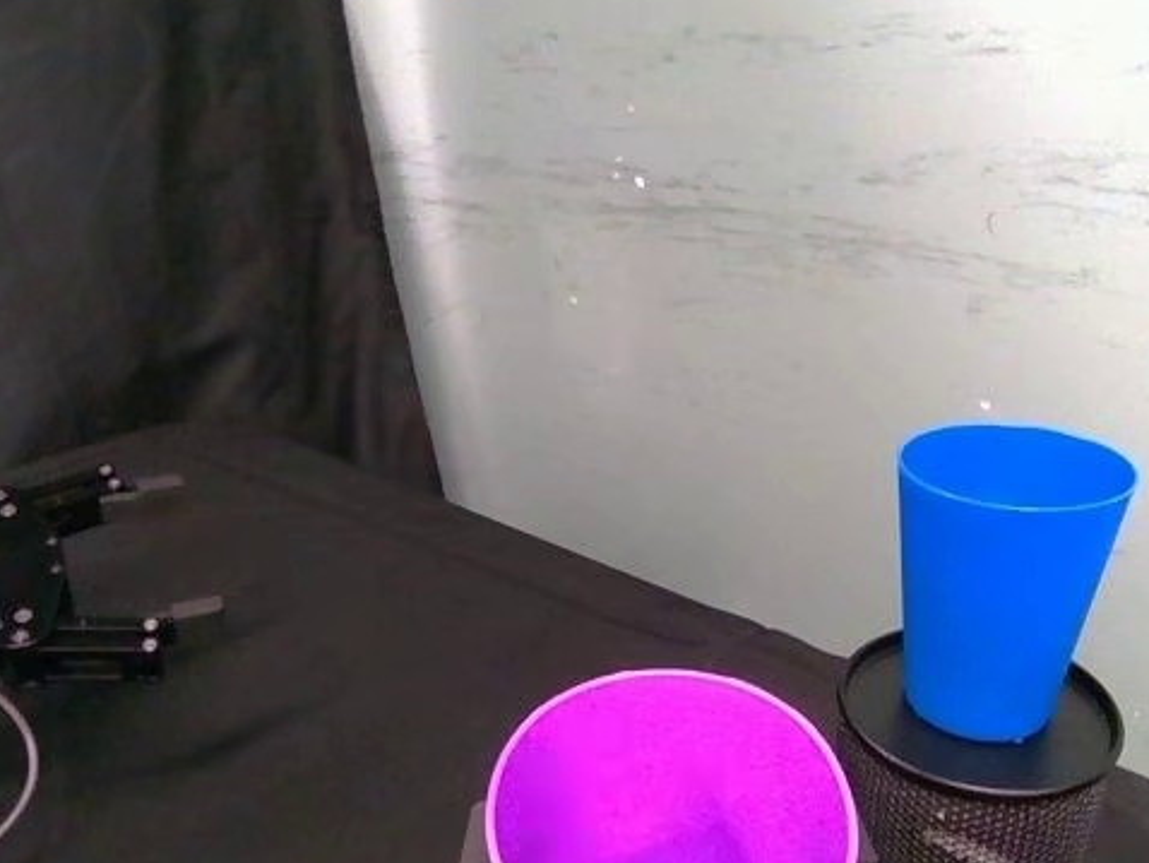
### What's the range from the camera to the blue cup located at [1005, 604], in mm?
Approx. 255 millimetres.

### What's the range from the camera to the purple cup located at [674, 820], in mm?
Approx. 171 millimetres.

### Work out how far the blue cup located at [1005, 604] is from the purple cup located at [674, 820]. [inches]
Approx. 5.2 inches.

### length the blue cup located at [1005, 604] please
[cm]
Approx. 9.5 centimetres.

